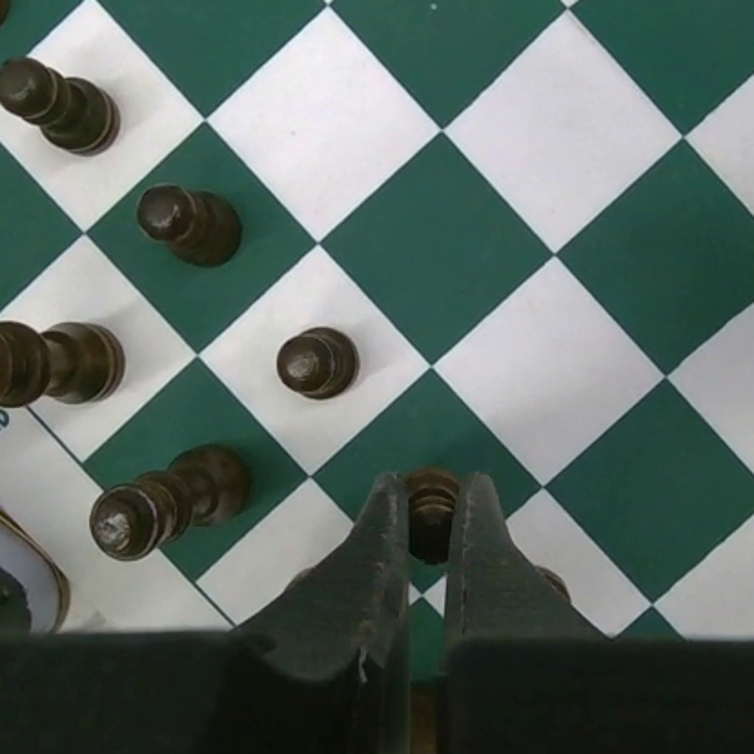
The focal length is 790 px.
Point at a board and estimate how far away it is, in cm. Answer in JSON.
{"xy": [753, 224], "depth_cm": 17.5}
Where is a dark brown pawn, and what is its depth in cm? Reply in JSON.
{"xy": [190, 221], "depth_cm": 15.3}
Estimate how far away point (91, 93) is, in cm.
16.6
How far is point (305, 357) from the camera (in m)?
0.152
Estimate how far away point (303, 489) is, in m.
0.179
